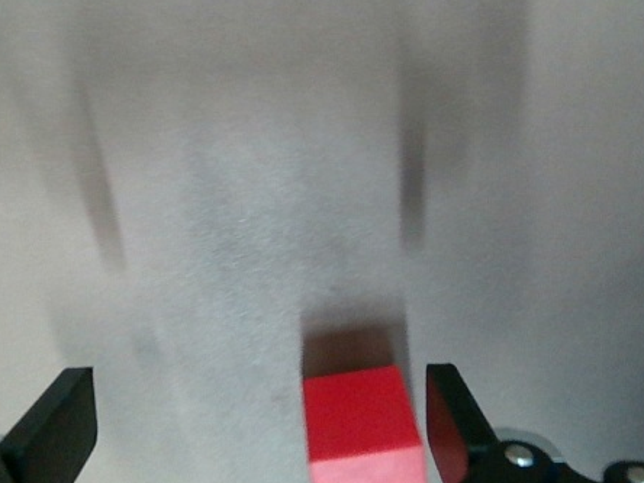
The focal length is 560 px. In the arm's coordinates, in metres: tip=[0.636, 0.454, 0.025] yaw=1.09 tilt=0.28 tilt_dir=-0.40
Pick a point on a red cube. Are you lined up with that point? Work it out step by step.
Red cube: at (363, 440)
Where the gripper would land: (262, 316)
Error right in the image ≈ 0.030 m
Error up in the image ≈ -0.024 m
Image right, in the arm's axes = (cos(yaw), sin(yaw)) = (cos(1.09), sin(1.09)) = (0.462, 0.887)
Image up, in the arm's axes = (-sin(yaw), cos(yaw)) = (-0.887, 0.462)
Move = error right * image right + error up * image up = 0.030 * (0.462, 0.887) + (-0.024) * (-0.887, 0.462) = (0.035, 0.016) m
New position = tip + move = (0.636, 0.454) + (0.035, 0.016) = (0.671, 0.470) m
Length of the move = sqrt(0.035^2 + 0.016^2) = 0.038 m
Lined up (within 0.02 m)? 0.038 >= 0.02, so no
